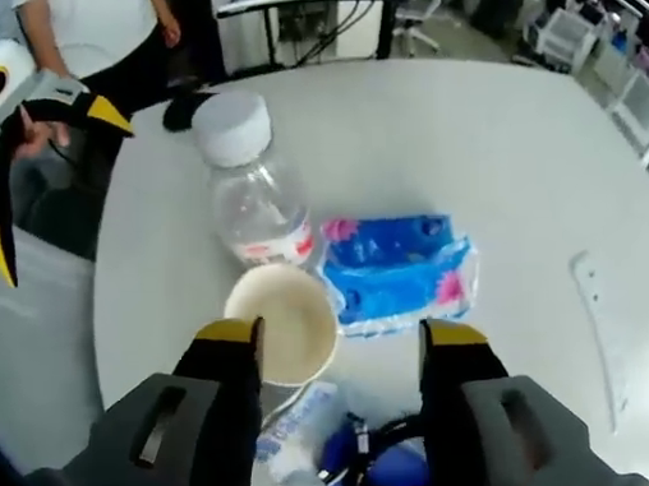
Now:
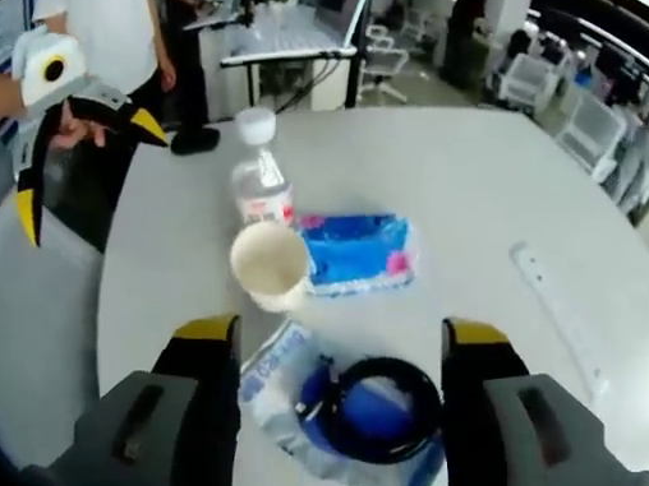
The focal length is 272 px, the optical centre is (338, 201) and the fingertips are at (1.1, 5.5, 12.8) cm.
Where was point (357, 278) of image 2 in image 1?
[398, 313]
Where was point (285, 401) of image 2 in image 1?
[306, 458]
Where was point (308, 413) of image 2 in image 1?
[331, 480]
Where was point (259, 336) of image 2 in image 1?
[273, 401]
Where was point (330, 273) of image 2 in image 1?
[364, 306]
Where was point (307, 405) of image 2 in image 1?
[330, 472]
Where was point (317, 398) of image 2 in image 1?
[342, 464]
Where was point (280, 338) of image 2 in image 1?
[299, 400]
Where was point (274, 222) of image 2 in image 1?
[283, 264]
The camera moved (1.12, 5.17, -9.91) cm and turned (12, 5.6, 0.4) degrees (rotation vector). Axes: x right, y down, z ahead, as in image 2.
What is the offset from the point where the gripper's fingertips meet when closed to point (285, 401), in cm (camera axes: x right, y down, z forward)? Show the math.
In image 1: (306, 458)
Lens distortion: too large to triangulate
Depth by eye ~ 19.0 cm
Right of the camera ~ -4.7 cm
Down from the camera ~ 17.9 cm
Offset = (right, down, depth) - fingertips = (-4.7, 17.9, 19.0) - (1.1, 5.5, 12.8) = (-5.8, 12.4, 6.2) cm
If I closed now, would that point be between the fingertips? no
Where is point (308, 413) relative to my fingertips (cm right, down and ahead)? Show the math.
In image 1: (331, 480)
Lens distortion: too large to triangulate
Depth by eye ~ 17.2 cm
Right of the camera ~ -2.5 cm
Down from the camera ~ 17.6 cm
Offset = (right, down, depth) - fingertips = (-2.5, 17.6, 17.2) - (1.1, 5.5, 12.8) = (-3.6, 12.1, 4.4) cm
If I closed now, would that point be between the fingertips? no
